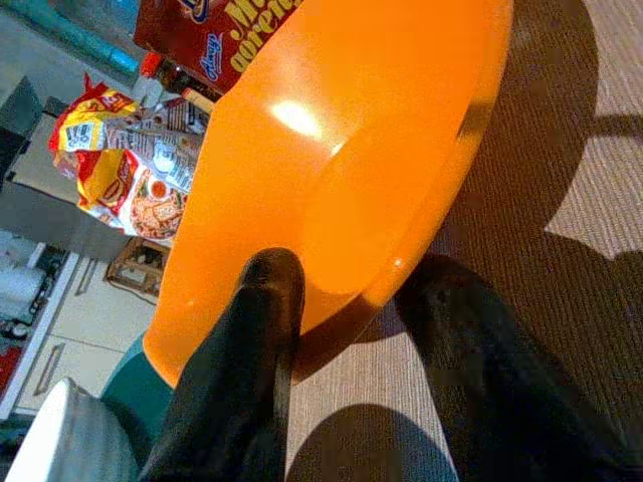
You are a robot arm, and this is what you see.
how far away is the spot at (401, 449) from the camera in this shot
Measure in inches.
4.4 in, roughly.
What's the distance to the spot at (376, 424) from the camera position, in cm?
The depth is 12.1 cm.
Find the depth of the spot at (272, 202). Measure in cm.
About 22.1 cm from the camera.
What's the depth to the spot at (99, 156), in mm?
367 mm from the camera.
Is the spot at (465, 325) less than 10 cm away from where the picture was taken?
yes
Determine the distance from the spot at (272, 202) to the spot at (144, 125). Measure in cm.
Looks like 23.1 cm.
